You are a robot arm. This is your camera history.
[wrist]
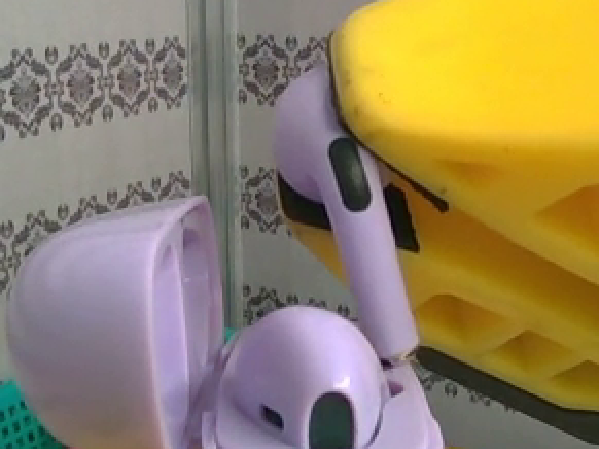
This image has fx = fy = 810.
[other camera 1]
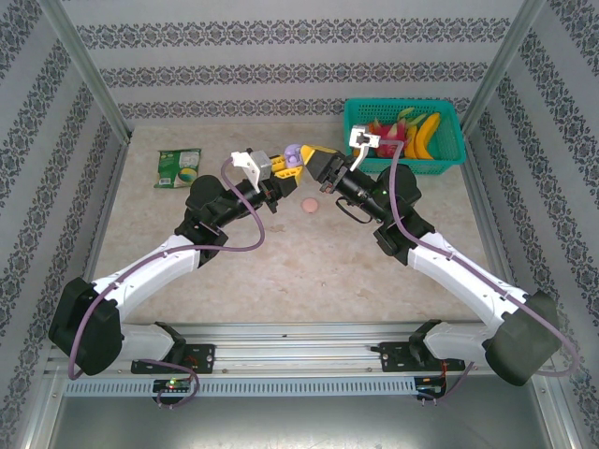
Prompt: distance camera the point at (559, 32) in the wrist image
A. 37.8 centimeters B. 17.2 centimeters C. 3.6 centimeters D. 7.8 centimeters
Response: D.

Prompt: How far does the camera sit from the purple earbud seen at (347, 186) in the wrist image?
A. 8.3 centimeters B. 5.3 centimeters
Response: A.

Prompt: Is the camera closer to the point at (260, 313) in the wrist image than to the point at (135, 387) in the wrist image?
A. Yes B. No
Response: B.

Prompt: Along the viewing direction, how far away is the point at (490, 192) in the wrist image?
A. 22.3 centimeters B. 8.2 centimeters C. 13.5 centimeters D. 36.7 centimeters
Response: B.

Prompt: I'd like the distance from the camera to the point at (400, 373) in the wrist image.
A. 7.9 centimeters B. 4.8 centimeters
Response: A.

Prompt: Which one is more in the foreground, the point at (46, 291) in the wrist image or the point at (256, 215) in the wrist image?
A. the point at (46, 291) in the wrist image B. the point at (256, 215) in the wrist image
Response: A.

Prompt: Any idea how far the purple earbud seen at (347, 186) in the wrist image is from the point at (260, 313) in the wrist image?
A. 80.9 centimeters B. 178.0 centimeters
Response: A.

